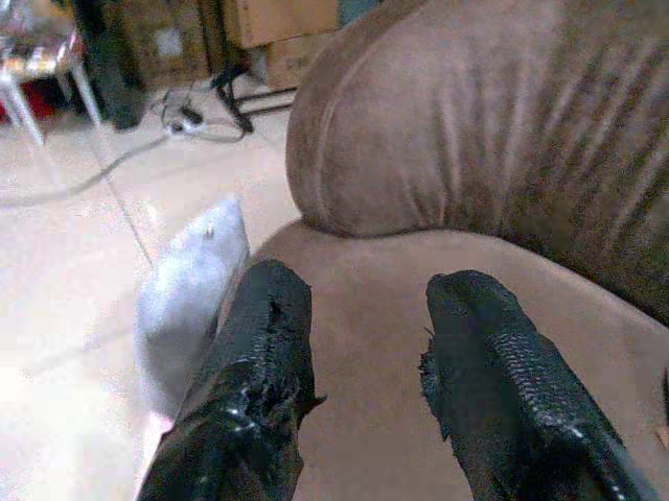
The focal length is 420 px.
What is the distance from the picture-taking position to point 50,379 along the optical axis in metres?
0.844

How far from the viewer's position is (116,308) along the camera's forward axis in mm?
966

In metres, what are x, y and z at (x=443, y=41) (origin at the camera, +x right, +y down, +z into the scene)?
(0.129, -0.252, 0.514)

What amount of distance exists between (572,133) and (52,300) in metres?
1.087

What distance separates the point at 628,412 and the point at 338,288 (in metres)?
0.325

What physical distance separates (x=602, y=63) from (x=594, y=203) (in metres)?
0.167

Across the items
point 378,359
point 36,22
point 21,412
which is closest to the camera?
point 378,359

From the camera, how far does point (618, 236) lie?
0.535 m

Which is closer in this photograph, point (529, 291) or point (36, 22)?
point (529, 291)

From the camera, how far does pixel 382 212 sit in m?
0.590

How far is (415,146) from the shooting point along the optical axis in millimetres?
552

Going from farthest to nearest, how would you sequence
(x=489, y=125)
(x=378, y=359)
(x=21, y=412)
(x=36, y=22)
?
1. (x=36, y=22)
2. (x=21, y=412)
3. (x=489, y=125)
4. (x=378, y=359)

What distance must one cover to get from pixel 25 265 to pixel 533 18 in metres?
1.192

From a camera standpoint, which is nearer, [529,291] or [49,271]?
[529,291]

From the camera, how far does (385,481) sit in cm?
36.1

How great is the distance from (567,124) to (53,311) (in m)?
1.066

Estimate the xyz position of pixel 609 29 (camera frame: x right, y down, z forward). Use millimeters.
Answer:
(317, -255, 494)

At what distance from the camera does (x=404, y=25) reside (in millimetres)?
509

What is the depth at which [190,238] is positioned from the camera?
0.607m

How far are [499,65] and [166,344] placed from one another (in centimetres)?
54.4

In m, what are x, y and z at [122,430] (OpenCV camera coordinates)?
(-0.397, 0.338, 0.780)

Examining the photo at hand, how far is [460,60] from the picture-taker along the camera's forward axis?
521 millimetres

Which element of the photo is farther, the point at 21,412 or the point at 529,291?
the point at 21,412
